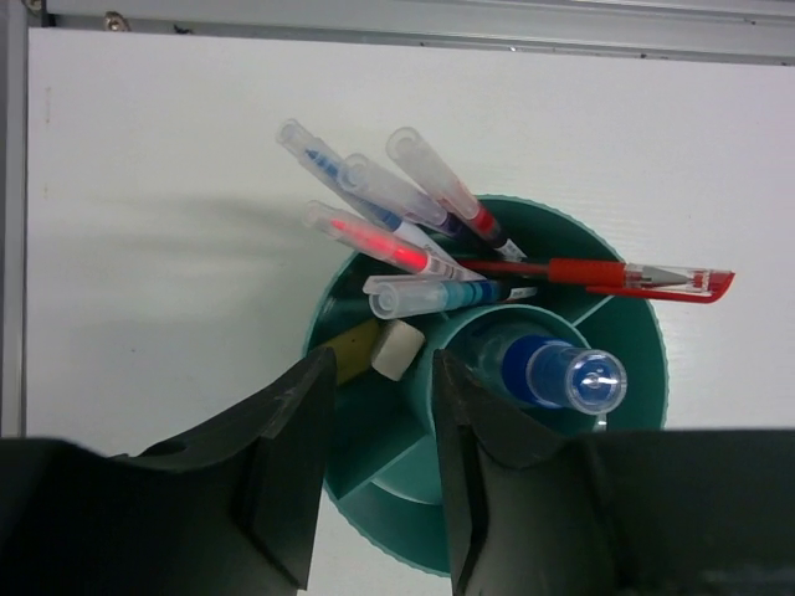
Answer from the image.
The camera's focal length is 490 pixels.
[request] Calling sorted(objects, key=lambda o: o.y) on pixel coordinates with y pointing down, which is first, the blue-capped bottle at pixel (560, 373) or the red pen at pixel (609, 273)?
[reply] the red pen
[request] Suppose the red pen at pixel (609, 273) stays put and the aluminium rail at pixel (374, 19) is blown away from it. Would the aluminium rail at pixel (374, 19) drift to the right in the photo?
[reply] no
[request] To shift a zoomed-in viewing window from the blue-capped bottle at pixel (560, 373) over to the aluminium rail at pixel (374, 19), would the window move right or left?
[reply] left
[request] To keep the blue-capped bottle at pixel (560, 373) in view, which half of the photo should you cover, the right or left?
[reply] left
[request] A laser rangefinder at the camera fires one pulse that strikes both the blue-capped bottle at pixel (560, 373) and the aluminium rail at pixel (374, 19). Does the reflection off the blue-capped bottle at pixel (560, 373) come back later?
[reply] no
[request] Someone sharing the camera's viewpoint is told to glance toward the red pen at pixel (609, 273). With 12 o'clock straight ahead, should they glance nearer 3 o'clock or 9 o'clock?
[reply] 3 o'clock
